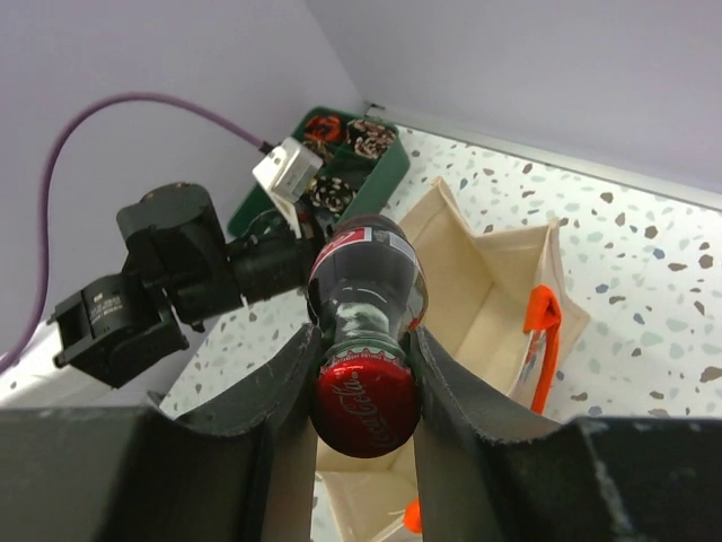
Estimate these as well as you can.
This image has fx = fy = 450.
- pixel (610,379) depth (millimetres): 531
- nearest pick (pixel (231,293), pixel (281,62)): pixel (231,293)
- farther from camera (pixel (168,254) vs pixel (269,97)): pixel (269,97)
- pixel (8,329) z-depth (millimetres): 659
